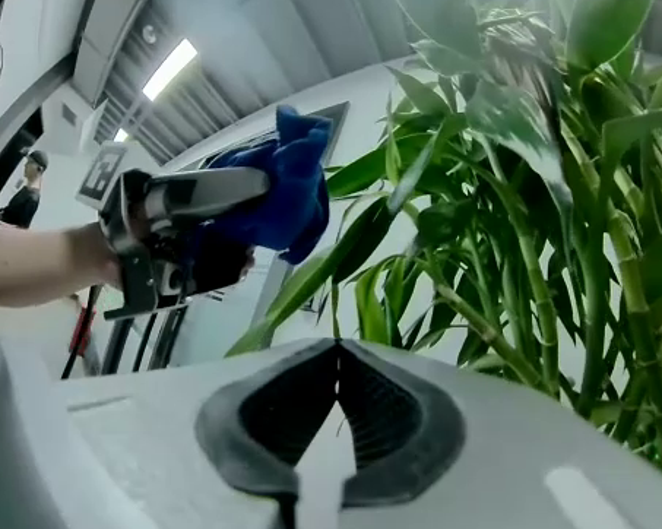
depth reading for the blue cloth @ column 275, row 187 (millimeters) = 156
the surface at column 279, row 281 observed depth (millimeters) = 890
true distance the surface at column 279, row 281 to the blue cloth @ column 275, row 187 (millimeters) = 763
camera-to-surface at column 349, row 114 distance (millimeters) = 1210
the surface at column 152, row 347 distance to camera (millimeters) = 1163
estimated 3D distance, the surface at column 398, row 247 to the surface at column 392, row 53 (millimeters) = 1897
